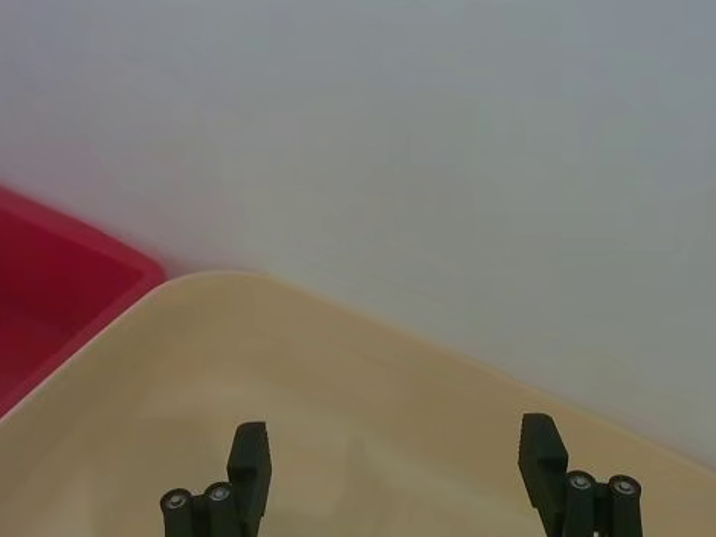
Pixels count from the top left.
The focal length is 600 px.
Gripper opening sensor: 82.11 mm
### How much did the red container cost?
Can't tell from the photo.

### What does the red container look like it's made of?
Probably plastic.

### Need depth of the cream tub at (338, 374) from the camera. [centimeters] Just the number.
29.5

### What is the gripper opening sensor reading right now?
82.11 mm

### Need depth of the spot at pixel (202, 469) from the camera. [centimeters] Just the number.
27.7

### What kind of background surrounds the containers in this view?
They are against a plain, pale grey-white surface.

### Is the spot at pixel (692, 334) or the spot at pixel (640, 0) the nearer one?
spot at pixel (640, 0)

